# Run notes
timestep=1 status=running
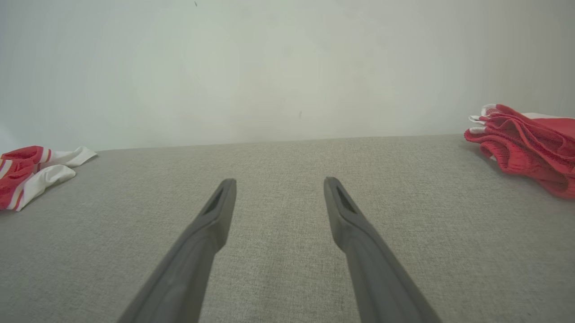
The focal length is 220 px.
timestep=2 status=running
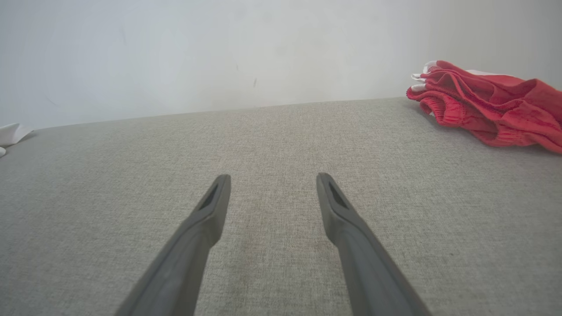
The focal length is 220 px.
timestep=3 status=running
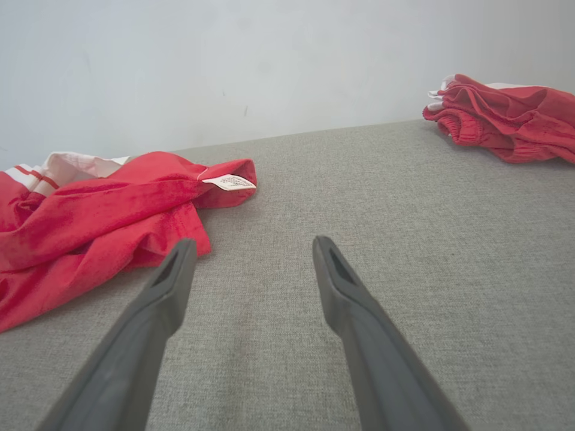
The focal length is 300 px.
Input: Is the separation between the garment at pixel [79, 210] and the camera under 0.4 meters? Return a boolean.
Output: true
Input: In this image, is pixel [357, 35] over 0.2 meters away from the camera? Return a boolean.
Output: true
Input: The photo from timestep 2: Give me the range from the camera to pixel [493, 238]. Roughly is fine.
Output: 0.13 meters
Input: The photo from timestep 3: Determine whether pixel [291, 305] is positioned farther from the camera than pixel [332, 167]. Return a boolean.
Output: false
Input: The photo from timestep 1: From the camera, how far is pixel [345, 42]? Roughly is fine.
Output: 0.42 meters
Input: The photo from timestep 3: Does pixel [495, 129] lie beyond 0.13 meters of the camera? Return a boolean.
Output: true
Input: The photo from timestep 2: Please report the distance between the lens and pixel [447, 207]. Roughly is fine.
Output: 0.15 meters
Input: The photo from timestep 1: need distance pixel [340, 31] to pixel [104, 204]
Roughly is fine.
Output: 0.48 meters
